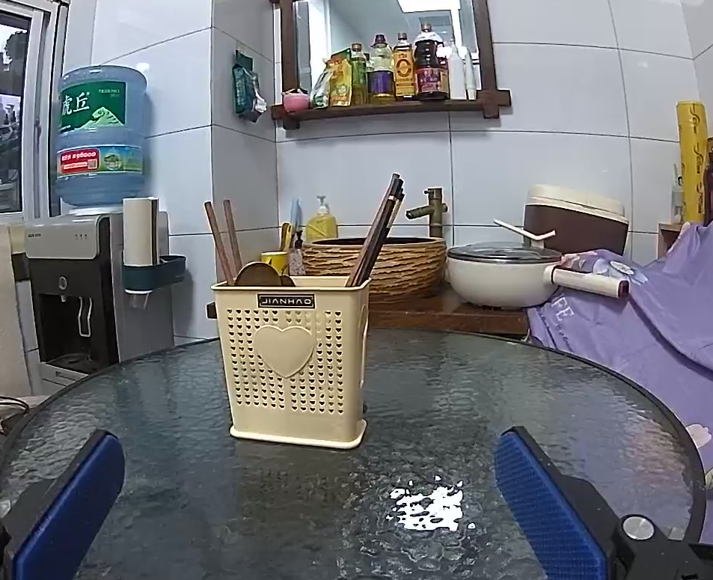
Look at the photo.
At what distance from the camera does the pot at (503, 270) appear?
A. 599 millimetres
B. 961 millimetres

B. 961 millimetres

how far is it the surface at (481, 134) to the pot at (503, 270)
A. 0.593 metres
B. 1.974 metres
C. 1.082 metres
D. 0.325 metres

A. 0.593 metres

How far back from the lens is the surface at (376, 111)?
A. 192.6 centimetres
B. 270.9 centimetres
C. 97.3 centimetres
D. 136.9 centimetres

D. 136.9 centimetres

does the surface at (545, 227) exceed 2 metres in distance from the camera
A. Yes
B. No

B. No

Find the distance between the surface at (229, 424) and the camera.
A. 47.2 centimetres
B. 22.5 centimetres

A. 47.2 centimetres

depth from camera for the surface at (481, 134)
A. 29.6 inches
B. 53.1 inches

B. 53.1 inches

